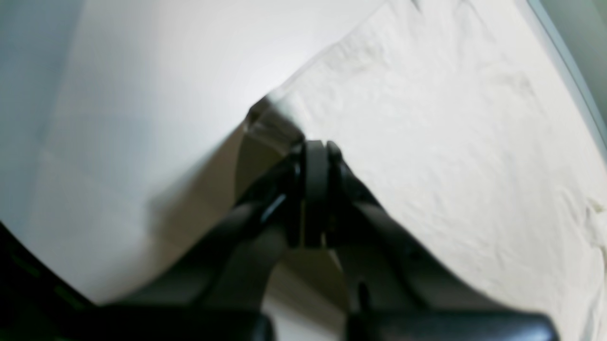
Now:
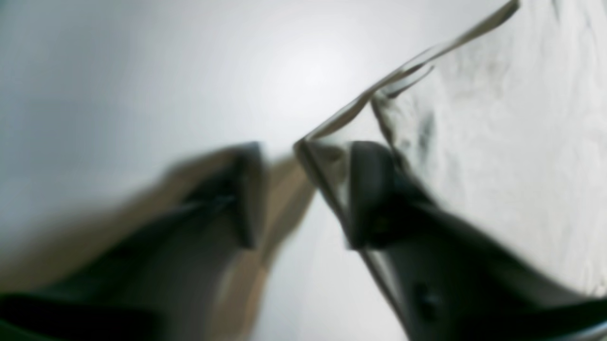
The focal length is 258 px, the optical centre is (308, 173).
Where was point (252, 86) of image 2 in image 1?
[235, 66]
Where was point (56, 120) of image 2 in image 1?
[128, 91]
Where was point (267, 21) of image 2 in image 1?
[236, 30]
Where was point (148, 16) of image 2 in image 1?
[170, 35]
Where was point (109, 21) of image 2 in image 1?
[151, 40]
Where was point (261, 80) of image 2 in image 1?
[239, 63]
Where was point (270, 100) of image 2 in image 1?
[247, 73]
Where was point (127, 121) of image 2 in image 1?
[166, 90]
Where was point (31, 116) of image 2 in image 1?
[116, 90]
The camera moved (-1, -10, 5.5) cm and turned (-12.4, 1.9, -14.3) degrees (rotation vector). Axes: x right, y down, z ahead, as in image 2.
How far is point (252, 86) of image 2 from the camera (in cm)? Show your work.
Same point in image 1: (235, 66)
Lens distortion: small
With the camera's turn undone = (235, 66) rotated by (12.4, -1.9, 14.3) degrees = (256, -27)
Parallax in y = -27 − 86 = -113 px
Pixels from centre = -27 − 173 = -200 px
Depth = (focal length × move down − pixels from centre × move ahead) / parallax = (258 × (-10) − (-200) × 5.5) / (-113) = (-2580 − (-1100)) / (-113) = -1480 / (-113) = 13.1 cm
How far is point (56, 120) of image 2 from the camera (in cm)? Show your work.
Same point in image 1: (128, 91)
Lens distortion: small
With the camera's turn undone = (128, 91) rotated by (12.4, -1.9, 14.3) degrees = (129, -31)
Parallax in y = -31 − 120 = -151 px
Pixels from centre = -31 − 173 = -204 px
Depth = (focal length × move down − pixels from centre × move ahead) / parallax = (258 × (-10) − (-204) × 5.5) / (-151) = (-2580 − (-1122)) / (-151) = -1458 / (-151) = 9.7 cm
